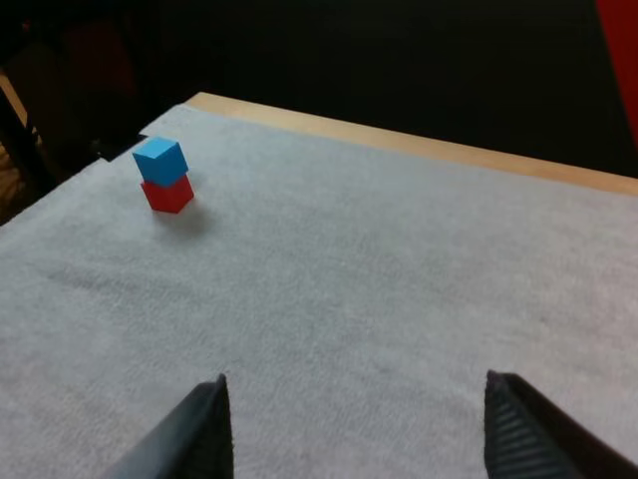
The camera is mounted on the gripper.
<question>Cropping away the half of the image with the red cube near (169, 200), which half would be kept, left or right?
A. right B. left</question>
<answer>A.</answer>
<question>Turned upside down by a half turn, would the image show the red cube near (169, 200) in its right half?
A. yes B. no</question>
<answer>A.</answer>
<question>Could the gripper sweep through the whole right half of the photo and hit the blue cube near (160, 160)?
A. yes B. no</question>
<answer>B.</answer>
